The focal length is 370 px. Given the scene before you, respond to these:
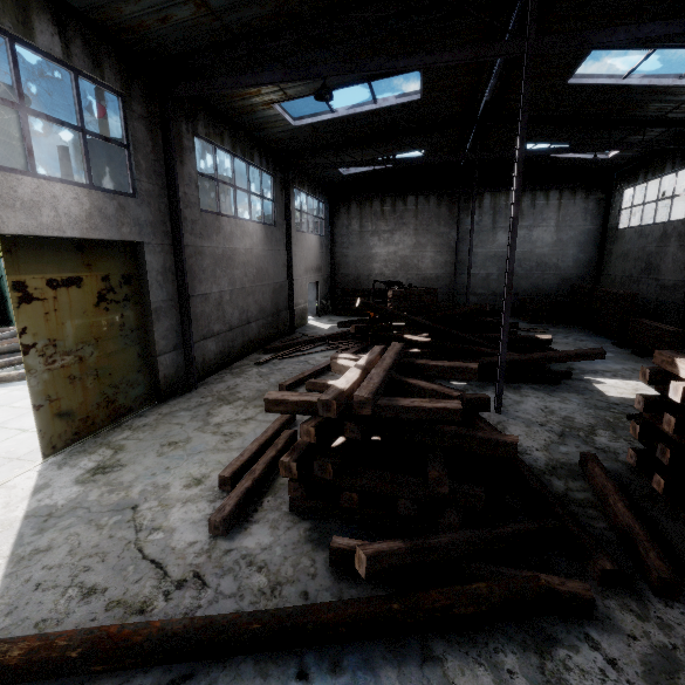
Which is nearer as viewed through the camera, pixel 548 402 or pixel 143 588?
pixel 143 588

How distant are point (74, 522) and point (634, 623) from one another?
6624 mm

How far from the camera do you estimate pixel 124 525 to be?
16.5 ft

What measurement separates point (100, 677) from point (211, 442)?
167 inches

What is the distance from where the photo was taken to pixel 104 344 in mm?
7824

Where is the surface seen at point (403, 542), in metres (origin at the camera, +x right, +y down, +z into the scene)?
(0.64, 2.09, 3.93)

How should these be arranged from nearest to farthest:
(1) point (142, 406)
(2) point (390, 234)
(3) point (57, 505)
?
(3) point (57, 505)
(1) point (142, 406)
(2) point (390, 234)

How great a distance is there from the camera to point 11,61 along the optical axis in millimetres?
5741

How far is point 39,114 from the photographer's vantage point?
20.2 feet

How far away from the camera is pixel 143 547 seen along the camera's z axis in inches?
182

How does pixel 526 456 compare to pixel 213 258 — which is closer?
pixel 526 456

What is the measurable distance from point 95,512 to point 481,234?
75.0 ft

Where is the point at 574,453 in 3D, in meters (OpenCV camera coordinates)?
(4.18, 2.00, 6.79)

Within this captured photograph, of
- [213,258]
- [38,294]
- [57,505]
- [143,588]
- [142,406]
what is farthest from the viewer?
[213,258]

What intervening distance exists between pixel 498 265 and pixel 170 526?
22516mm

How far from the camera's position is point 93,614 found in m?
3.76

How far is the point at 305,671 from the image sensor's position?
3.23m

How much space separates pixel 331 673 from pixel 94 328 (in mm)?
7285

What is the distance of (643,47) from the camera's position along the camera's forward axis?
9109 mm

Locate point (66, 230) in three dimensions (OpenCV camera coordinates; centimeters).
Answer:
(-494, -202, 665)

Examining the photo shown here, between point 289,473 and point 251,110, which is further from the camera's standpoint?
point 251,110

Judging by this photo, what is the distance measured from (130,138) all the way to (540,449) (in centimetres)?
1044

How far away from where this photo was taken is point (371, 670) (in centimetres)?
324
